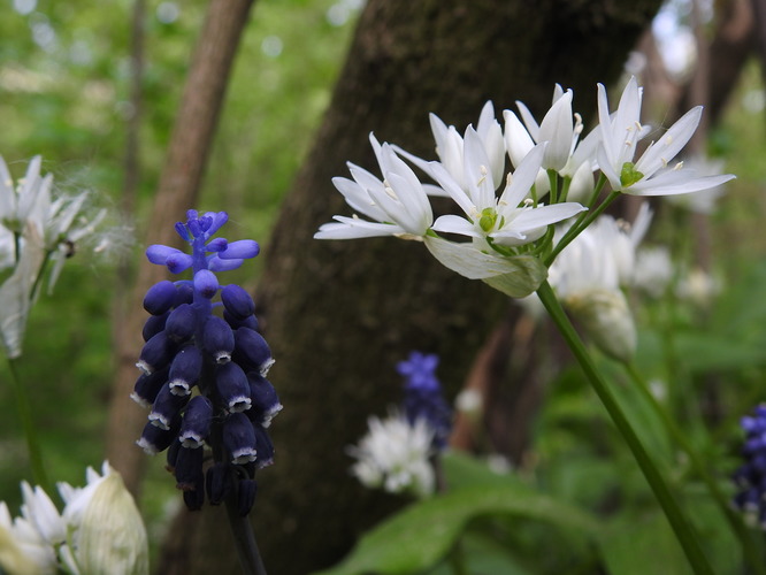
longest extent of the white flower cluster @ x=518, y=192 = 4.8 cm
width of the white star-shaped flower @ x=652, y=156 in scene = 1.5 cm
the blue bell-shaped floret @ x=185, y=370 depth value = 12.2 cm
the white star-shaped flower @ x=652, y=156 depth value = 13.4 cm
